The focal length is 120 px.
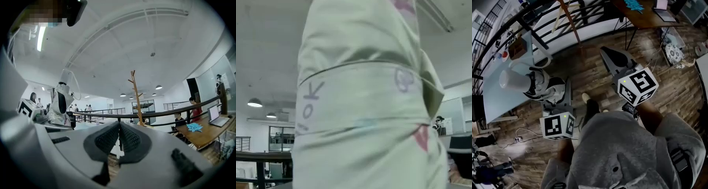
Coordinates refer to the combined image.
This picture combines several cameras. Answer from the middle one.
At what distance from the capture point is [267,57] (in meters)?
3.399

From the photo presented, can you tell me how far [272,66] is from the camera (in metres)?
3.751

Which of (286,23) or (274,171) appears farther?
(274,171)

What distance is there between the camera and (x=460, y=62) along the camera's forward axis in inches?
82.37

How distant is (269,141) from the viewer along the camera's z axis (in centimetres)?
587.4

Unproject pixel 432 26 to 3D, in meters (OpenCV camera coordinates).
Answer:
(1.865, -1.775, 2.470)

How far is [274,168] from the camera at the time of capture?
584.1cm

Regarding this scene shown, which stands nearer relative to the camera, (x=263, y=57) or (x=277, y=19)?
(x=277, y=19)

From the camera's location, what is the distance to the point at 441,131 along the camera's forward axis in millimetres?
2214

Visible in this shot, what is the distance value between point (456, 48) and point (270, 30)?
14.755 feet

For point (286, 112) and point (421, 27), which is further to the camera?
point (286, 112)

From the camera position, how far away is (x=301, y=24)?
2655 mm

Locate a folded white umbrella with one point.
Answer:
(366, 127)

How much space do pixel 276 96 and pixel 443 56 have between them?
266.41 inches

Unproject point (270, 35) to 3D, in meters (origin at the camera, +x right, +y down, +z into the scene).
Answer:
(-2.181, -1.610, 2.775)

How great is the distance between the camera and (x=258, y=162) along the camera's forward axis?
0.760 metres

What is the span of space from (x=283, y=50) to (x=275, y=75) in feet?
4.496

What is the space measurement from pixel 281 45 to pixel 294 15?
3.493ft
